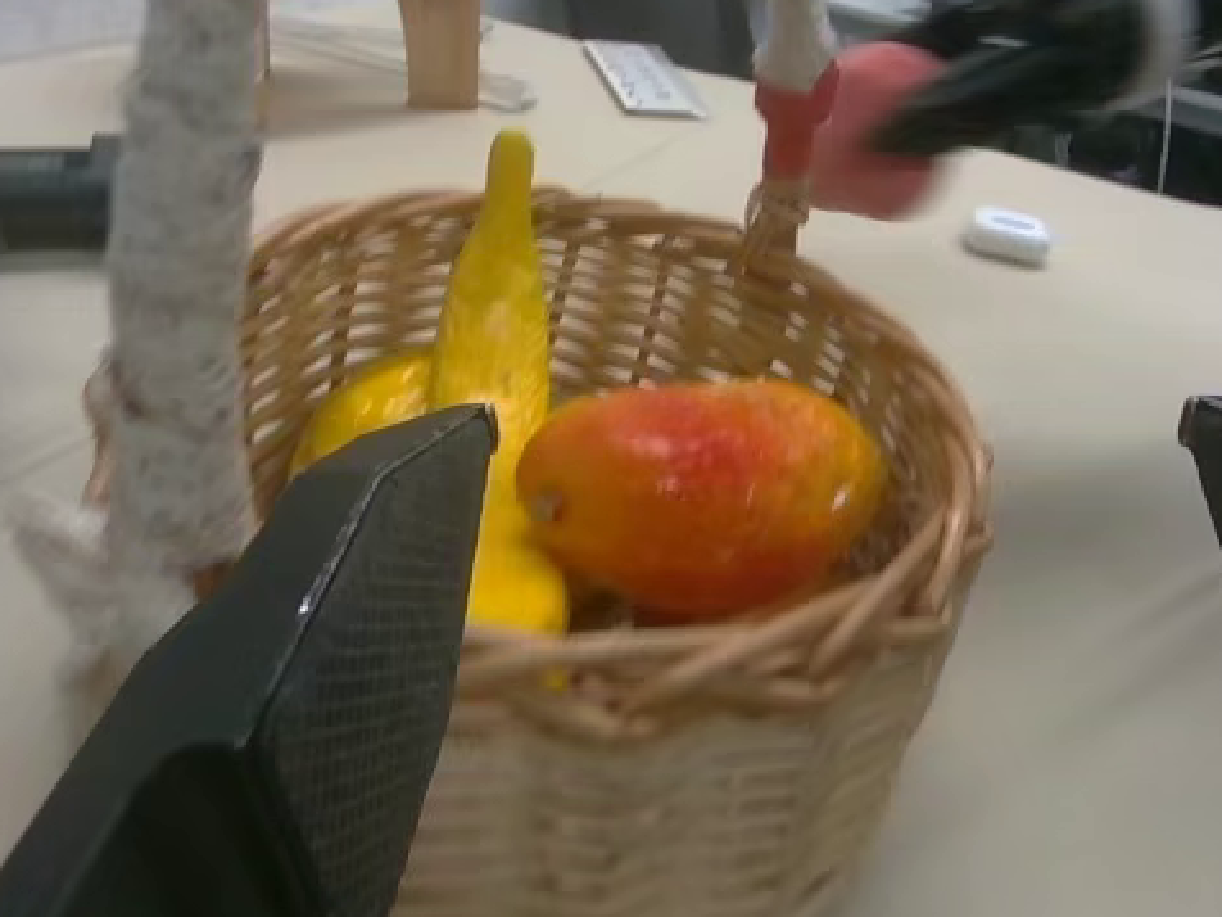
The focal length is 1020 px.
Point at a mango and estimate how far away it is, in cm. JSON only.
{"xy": [707, 499], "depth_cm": 20.0}
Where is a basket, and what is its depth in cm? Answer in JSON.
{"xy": [650, 800], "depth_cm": 16.8}
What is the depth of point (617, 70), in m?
0.836
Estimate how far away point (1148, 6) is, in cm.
31.0
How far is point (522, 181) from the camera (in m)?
0.279
